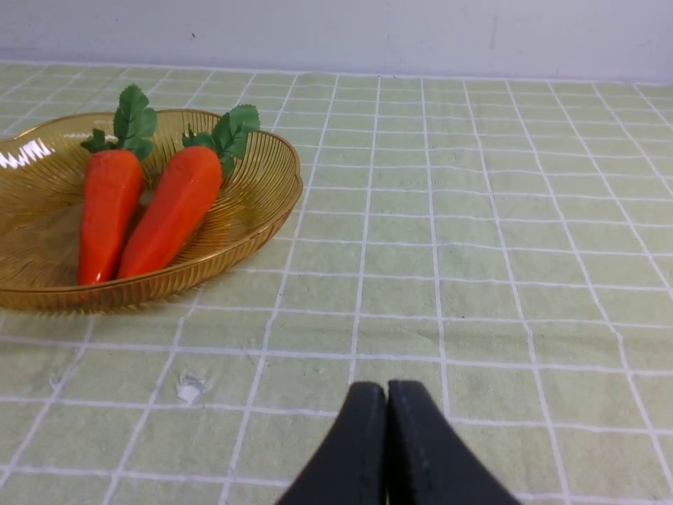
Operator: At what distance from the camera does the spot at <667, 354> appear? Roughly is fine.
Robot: 14 inches
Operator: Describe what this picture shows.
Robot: A shiny gold-coloured dish with two orange-red carrots with green leaves sits on a pale green surface with a grid of white lines, and dark gripper tips show at the bottom edge.
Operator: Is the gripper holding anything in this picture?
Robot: No, the gripper isn't holding anything.
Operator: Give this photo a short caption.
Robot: Two toy carrots in a gold basket
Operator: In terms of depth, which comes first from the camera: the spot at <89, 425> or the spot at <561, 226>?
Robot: the spot at <89, 425>
